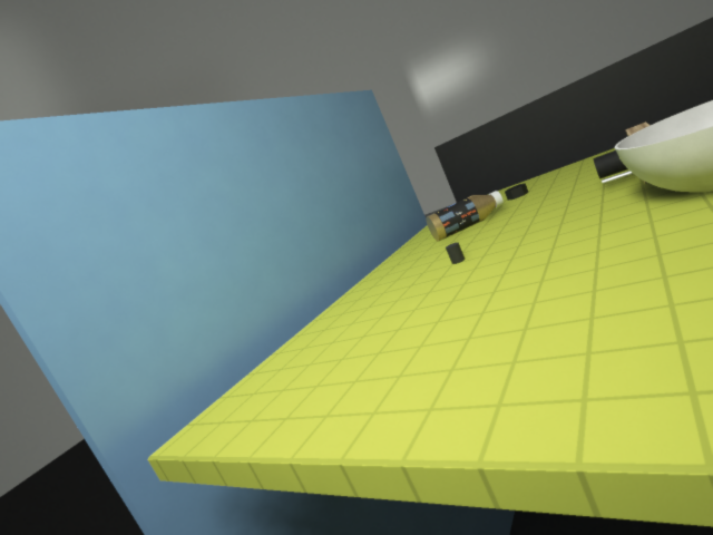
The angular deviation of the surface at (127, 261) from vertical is 0°.
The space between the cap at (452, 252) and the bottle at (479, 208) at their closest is 16.9 centimetres.
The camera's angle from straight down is 80°.
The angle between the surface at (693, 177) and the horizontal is 52°.
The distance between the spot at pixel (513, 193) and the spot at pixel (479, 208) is 13.9 centimetres.
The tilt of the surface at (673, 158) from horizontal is 73°.
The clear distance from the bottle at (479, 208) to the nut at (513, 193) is 7.1 centimetres.
